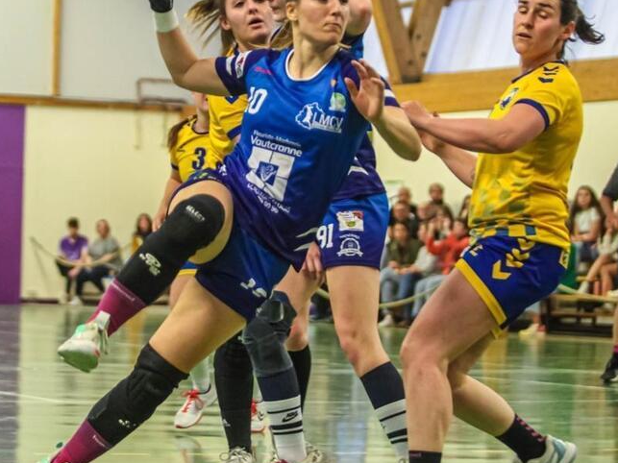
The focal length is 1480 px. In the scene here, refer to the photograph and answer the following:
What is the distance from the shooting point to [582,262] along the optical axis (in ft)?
64.0

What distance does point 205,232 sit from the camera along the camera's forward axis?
440 cm

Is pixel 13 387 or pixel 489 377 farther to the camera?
pixel 489 377

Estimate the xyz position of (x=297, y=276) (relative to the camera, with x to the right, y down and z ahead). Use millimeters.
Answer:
(-44, 170, 5632)

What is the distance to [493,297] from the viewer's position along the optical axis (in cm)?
477

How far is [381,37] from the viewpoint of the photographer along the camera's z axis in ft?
81.8

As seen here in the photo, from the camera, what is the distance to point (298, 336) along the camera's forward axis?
242 inches

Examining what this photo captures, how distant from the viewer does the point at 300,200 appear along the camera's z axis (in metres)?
4.64

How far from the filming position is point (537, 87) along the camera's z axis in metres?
4.83

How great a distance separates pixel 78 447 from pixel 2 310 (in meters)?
19.4

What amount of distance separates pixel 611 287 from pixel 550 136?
14267 mm

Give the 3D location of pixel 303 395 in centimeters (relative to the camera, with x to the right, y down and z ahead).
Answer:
(-2, 69, 623)

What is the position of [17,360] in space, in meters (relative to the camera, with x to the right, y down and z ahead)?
(-2.27, 1.01, 11.59)

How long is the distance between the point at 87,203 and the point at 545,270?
81.5 ft

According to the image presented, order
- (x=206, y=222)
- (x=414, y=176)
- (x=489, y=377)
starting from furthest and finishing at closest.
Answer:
(x=414, y=176) → (x=489, y=377) → (x=206, y=222)

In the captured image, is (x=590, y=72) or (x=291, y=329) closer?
(x=291, y=329)

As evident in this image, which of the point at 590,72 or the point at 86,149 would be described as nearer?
the point at 590,72

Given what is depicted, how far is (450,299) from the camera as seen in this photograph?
4.78 meters

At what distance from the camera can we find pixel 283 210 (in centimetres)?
462

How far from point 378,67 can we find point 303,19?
22097 millimetres

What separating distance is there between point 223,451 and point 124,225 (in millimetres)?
23497

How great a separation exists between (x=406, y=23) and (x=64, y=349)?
2265 centimetres

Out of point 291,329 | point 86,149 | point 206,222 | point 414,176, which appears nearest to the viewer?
point 206,222
